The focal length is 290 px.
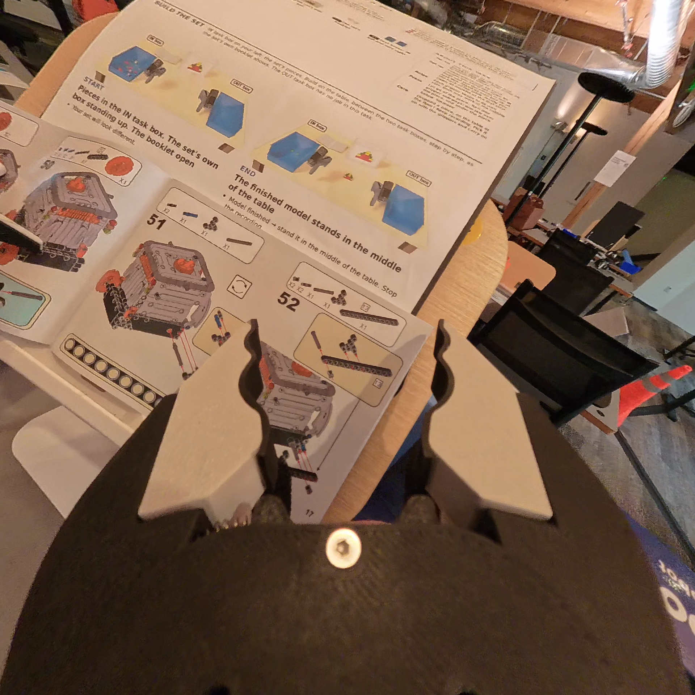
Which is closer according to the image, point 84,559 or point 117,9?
point 84,559

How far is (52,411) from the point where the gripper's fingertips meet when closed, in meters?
0.347

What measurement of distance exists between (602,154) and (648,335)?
10.329 feet

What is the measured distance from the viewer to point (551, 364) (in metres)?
1.069

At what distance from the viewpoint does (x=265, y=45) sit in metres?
0.201

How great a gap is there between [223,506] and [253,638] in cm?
2.7

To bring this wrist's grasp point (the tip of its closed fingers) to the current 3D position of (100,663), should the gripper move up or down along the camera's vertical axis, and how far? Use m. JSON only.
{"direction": "down", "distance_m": 0.056}

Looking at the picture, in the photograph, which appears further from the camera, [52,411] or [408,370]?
[52,411]

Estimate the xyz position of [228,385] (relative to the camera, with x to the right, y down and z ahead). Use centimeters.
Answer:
(-3.7, 1.2, 9.0)

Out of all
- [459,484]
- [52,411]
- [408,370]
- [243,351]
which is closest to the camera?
[459,484]

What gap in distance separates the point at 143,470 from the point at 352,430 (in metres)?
0.105

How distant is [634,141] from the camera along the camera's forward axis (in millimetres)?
4218

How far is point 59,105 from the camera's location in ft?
0.644

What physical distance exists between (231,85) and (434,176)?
0.147m

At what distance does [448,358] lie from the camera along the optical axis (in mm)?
103

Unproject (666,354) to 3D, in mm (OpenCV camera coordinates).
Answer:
(4627, 102, 4224)

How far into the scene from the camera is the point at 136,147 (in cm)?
18.9

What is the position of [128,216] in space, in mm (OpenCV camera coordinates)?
(-132, -79, 176)

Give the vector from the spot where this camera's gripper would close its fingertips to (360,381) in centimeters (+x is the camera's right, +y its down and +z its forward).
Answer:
(0.7, 3.3, 0.8)

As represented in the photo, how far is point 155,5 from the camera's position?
20.6 cm

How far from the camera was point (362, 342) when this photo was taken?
0.163m

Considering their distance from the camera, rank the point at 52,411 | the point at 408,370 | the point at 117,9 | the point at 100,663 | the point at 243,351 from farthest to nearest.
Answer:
the point at 117,9 → the point at 52,411 → the point at 408,370 → the point at 243,351 → the point at 100,663

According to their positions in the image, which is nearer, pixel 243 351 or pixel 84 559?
pixel 84 559

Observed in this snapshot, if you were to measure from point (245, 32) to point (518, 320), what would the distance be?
1.110 metres

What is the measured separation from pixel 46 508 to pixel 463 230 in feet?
1.292

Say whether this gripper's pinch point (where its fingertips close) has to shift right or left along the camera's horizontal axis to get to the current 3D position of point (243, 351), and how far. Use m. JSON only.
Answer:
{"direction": "left", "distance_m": 0.038}

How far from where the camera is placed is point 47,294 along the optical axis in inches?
6.35
